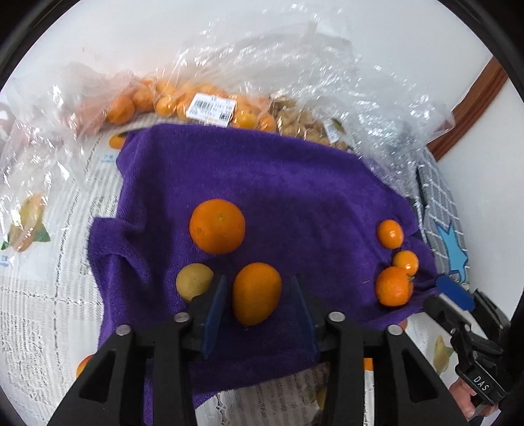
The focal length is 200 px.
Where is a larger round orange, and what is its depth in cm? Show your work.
Pixel: (218, 226)
Edges: (189, 226), (245, 226)
Size in pixels = 245 − 189 = 56 px
Physical size ≈ 3.9 cm
Distance from the camera = focal length × physical size / size in pixels = 200 × 3.9 / 56 = 13.9 cm
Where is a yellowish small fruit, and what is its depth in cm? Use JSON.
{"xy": [193, 282], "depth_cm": 11.3}
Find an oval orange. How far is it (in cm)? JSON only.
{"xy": [257, 292], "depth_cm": 11.1}
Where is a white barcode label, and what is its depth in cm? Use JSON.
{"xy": [211, 110], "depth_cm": 21.8}
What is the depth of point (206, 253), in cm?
14.7
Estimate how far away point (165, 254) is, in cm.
13.5
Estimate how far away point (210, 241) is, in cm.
13.0
